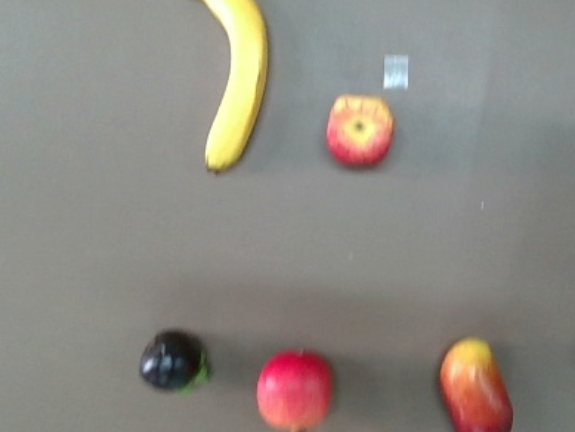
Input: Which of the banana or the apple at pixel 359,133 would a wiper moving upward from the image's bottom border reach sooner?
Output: The apple.
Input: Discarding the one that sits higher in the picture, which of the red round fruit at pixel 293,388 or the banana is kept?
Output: The red round fruit.
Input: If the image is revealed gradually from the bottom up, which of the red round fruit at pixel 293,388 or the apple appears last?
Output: The apple.
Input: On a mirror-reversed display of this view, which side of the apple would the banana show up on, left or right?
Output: Right.
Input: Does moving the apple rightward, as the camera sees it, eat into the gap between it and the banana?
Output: No.
